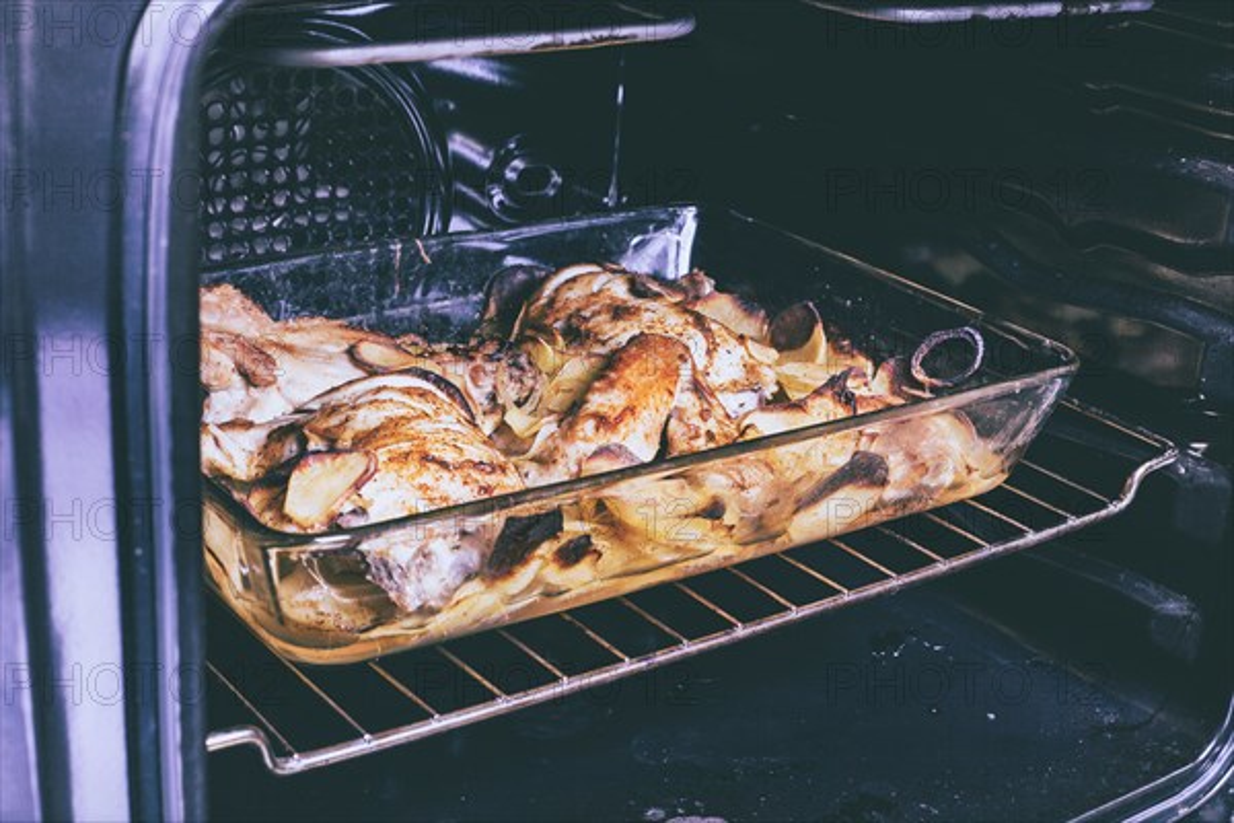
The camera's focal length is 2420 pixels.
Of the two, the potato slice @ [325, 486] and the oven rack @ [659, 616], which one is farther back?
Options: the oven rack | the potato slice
the oven rack
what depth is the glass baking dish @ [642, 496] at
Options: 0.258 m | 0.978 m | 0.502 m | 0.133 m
0.978 m
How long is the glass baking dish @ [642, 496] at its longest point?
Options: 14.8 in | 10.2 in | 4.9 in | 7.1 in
14.8 in
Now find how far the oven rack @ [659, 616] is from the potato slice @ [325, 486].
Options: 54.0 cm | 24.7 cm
24.7 cm
